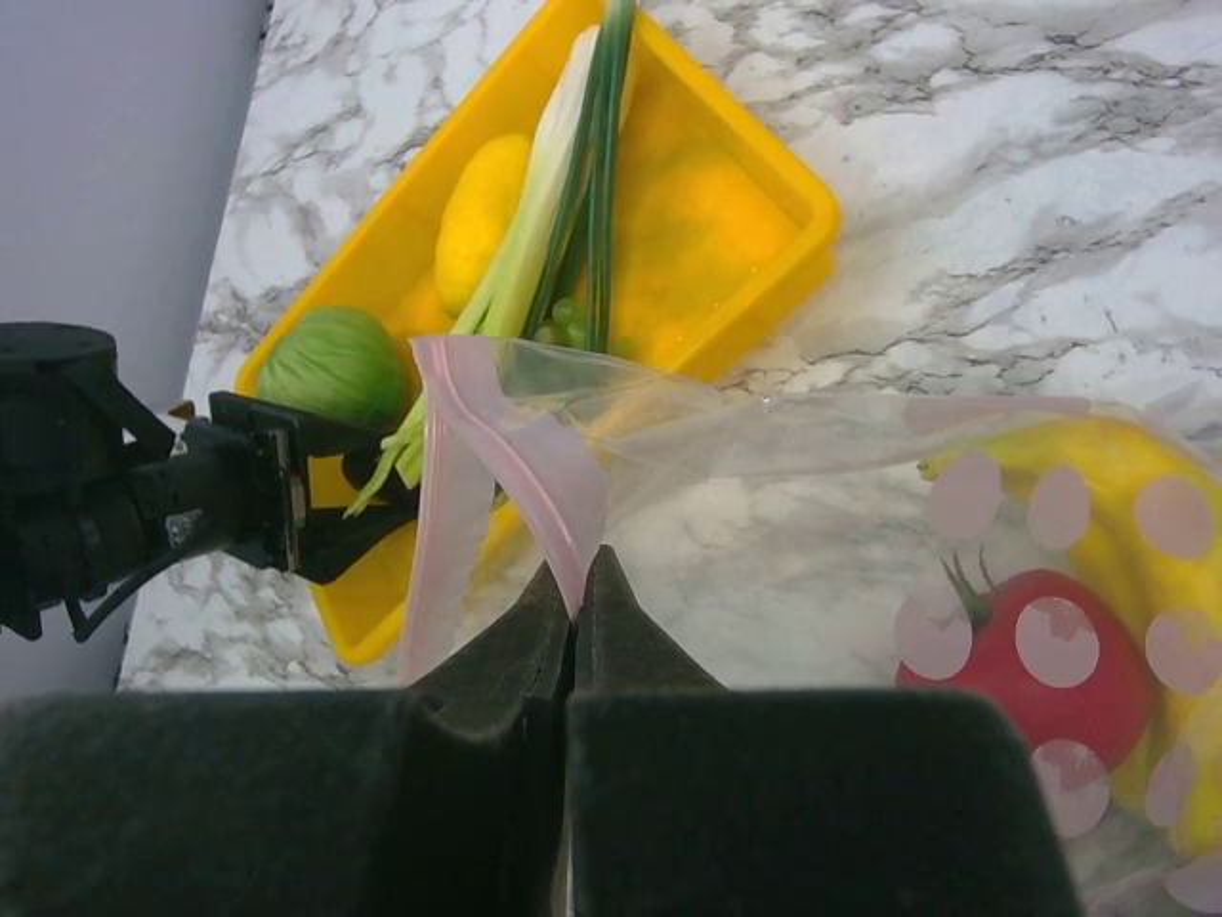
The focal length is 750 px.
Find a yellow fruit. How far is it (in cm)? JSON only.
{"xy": [482, 209], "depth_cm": 45.9}
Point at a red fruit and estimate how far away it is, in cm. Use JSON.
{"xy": [1033, 663], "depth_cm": 26.7}
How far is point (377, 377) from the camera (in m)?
0.482
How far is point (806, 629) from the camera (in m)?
0.373
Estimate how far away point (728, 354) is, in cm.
39.5
